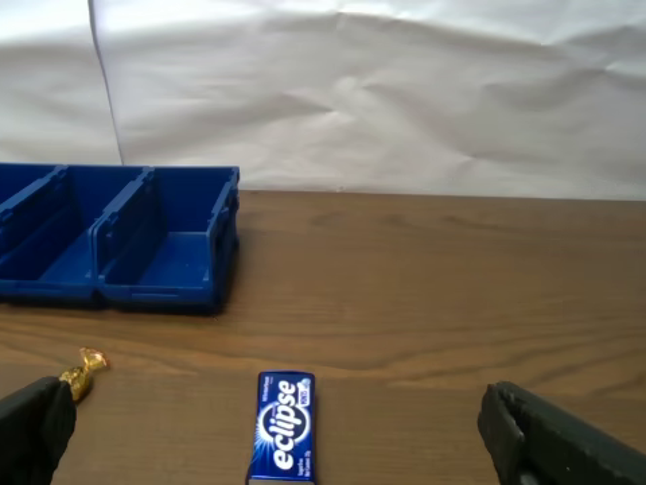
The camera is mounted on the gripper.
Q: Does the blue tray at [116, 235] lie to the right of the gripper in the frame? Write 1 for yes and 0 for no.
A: 0
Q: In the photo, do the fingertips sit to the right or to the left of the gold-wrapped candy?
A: Right.
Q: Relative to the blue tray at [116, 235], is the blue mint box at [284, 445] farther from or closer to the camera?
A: Closer.
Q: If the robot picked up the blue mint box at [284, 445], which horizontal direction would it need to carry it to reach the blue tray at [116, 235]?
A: Left.
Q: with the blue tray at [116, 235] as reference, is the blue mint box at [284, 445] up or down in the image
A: Down.
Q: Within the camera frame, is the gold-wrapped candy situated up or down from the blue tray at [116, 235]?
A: Down.
